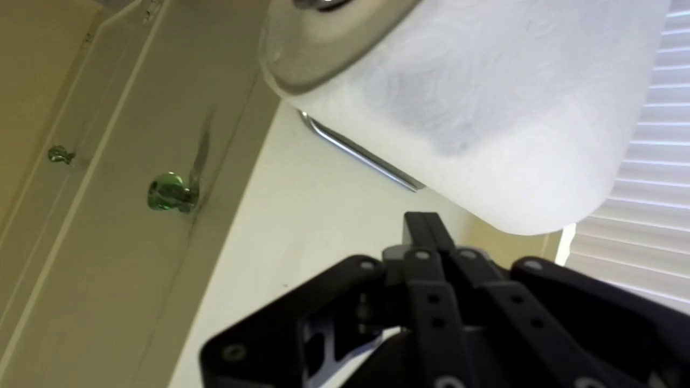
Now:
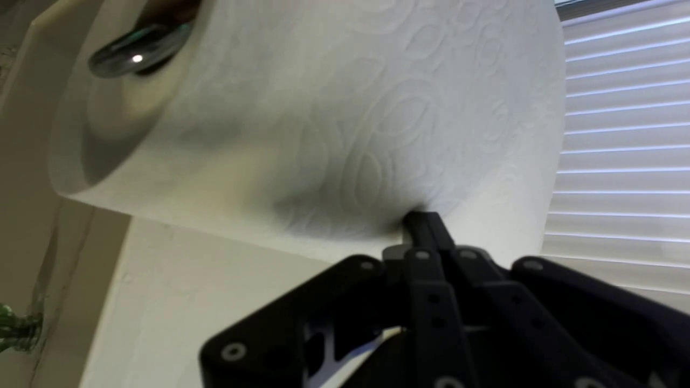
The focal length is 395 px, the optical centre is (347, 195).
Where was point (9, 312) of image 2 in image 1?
[179, 183]
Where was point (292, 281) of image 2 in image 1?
[376, 200]
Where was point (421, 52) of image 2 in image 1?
out of view
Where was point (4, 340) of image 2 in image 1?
[174, 201]
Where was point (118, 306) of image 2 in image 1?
[258, 184]
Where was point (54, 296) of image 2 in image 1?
[207, 177]
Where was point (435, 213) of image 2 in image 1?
moved
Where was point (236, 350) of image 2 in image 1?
on the gripper
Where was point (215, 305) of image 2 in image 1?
[318, 202]
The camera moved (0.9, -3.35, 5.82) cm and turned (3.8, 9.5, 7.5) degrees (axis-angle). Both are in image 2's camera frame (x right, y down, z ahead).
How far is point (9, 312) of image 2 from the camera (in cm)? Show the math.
In image 1: (179, 183)
Lens distortion: small
Corrected for the turn = (179, 183) rotated by (-3.8, -9.5, -7.5) degrees = (96, 238)
Disparity in x = 96 - 9 = 87 px
Pixels from centre = 96 - 347 = -251 px
Depth = (focal length * move right - pixels from centre * move ahead) / disparity = (395 * 0.9 - (-251) * 5.82) / 87 = (355.5 - (-1460.82)) / 87 = 1816.32 / 87 = 20.9 cm
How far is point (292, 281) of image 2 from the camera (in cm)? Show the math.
In image 1: (376, 200)
Lens distortion: small
Corrected for the turn = (376, 200) rotated by (-3.8, -9.5, -7.5) degrees = (313, 227)
Disparity in y = 227 - 281 = -54 px
Pixels from centre = 227 - 195 = 32 px
Depth = (focal length * move down - pixels from centre * move ahead) / disparity = (395 * (-3.35) - 32 * 5.82) / (-54) = (-1323.25 - 186.24) / (-54) = -1509.49 / (-54) = 28.0 cm
